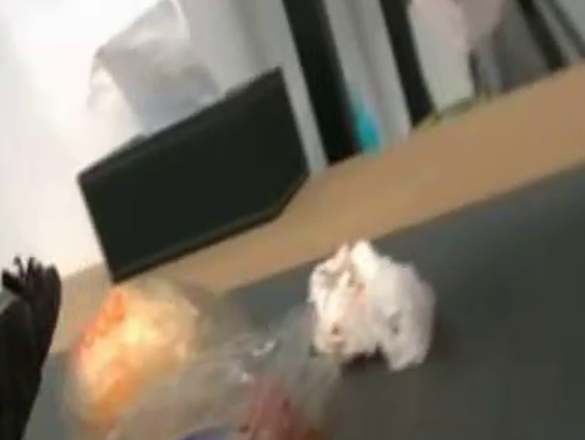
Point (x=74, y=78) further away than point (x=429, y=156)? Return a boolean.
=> True
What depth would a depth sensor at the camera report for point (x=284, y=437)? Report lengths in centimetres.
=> Approx. 29 cm
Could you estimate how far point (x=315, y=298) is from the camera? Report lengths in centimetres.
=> Approx. 38 cm
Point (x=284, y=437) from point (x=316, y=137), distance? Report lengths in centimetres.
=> Approx. 67 cm
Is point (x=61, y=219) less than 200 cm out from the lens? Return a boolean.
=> True
